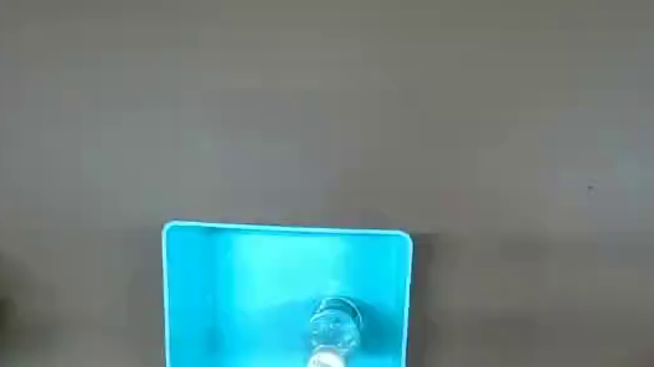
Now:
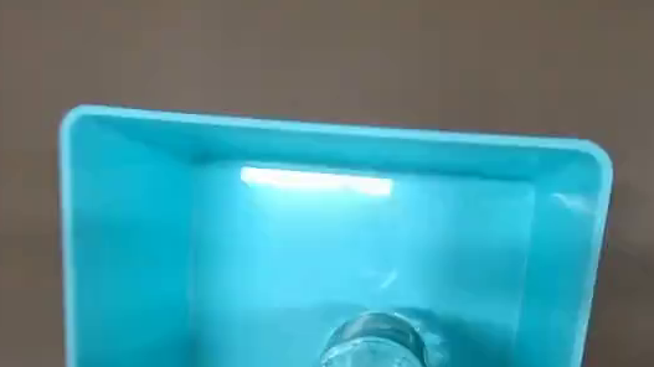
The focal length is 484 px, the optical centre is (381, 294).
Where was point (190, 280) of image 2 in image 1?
[210, 294]
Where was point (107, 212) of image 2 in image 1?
[179, 263]
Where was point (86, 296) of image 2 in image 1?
[174, 306]
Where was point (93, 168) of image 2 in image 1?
[175, 243]
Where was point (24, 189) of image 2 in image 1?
[104, 246]
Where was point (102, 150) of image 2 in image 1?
[177, 234]
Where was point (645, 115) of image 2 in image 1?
[448, 195]
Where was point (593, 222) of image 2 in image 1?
[407, 259]
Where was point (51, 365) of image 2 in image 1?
[123, 350]
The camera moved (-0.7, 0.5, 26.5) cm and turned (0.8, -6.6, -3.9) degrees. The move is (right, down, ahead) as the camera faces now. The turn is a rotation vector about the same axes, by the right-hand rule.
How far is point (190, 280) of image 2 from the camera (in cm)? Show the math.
Same point in image 1: (210, 294)
Lens distortion: small
Corrected for the turn = (210, 294) rotated by (-0.8, 6.6, 3.9) degrees = (271, 291)
Disparity in x = 271 − 190 = 81 px
Pixels from centre = 271 − 381 = -110 px
Depth = (focal length × move right − pixels from centre × move ahead) / disparity = (484 × (-0.7) − (-110) × 26.5) / 81 = (-338.8 − (-2915)) / 81 = 2576.2 / 81 = 31.8 cm
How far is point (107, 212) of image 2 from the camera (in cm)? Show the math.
Same point in image 1: (179, 263)
Lens distortion: small
Corrected for the turn = (179, 263) rotated by (-0.8, 6.6, 3.9) degrees = (244, 260)
Disparity in x = 244 − 107 = 137 px
Pixels from centre = 244 − 381 = -137 px
Depth = (focal length × move right − pixels from centre × move ahead) / disparity = (484 × (-0.7) − (-137) × 26.5) / 137 = (-338.8 − (-3630.5)) / 137 = 3291.7 / 137 = 24.0 cm
